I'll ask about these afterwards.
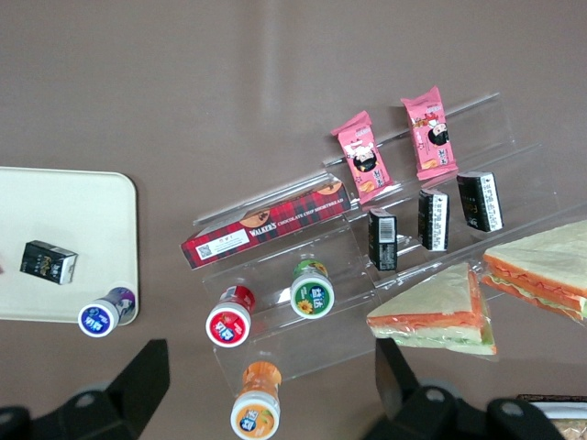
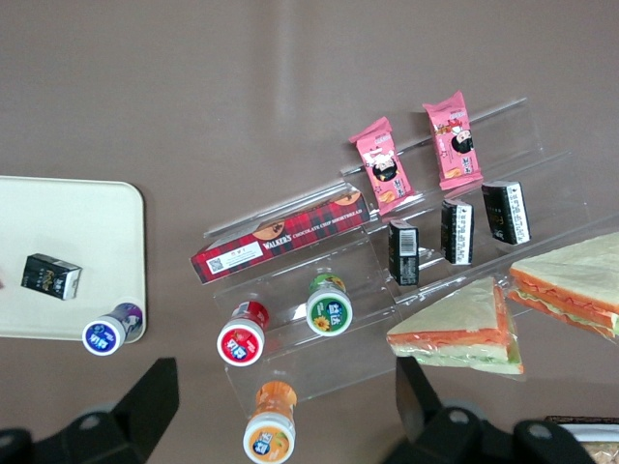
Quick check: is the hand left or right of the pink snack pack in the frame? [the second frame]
Left.
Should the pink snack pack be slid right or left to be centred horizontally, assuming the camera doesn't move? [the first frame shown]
Left.
